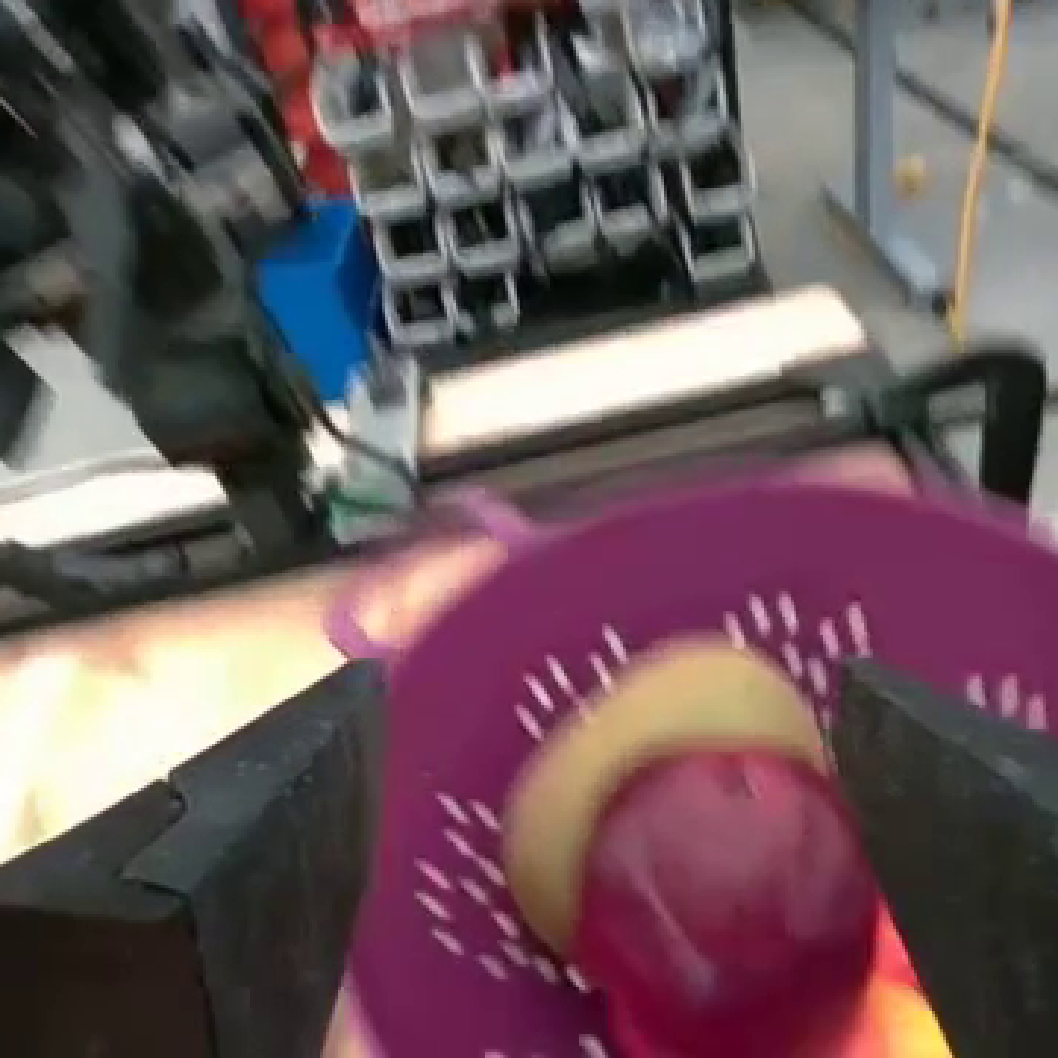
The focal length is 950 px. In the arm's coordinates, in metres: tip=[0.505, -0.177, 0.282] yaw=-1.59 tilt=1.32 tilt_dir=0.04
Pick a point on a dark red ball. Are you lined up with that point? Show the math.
Dark red ball: pixel (724, 865)
Going straight down, the gripper lands at: (648, 883)
Gap right in the image ≈ 0.011 m
Gap up in the image ≈ 0.000 m
Image right, in the arm's axes = (cos(yaw), sin(yaw)) = (cos(-1.59), sin(-1.59)) = (-0.019, -1.000)
Image up, in the arm's axes = (-sin(yaw), cos(yaw)) = (1.000, -0.019)
Move = gap right × image right + gap up × image up = 0.011 × (-0.019, -1.000) + 0.000 × (1.000, -0.019) = (0.000, -0.011) m
Target = tip + move = (0.505, -0.177) + (0.000, -0.011) = (0.505, -0.188) m
Distance to move = √(0.000² + (-0.011)²) = 0.011 m
Lined up (within 0.02 m)? 0.011 < 0.02, so yes
